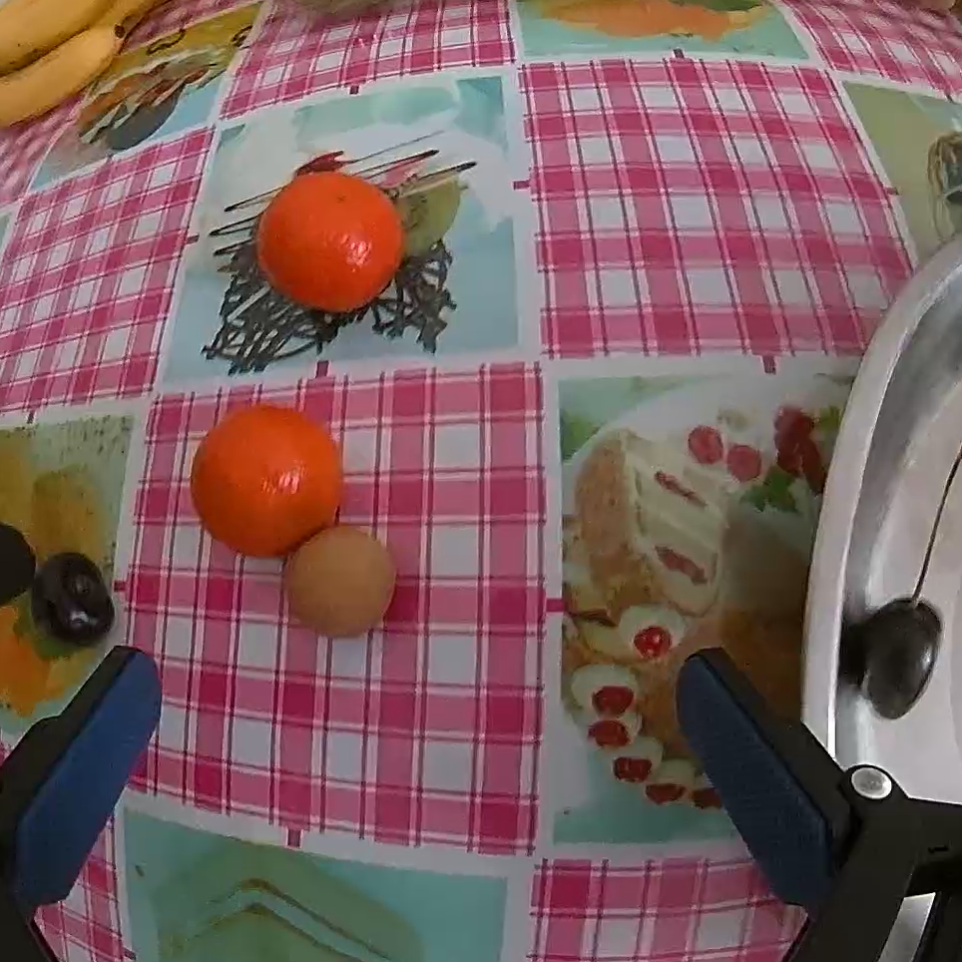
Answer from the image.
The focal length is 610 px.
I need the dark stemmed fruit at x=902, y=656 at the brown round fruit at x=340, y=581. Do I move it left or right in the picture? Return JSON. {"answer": "left"}
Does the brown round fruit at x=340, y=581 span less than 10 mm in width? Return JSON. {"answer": false}
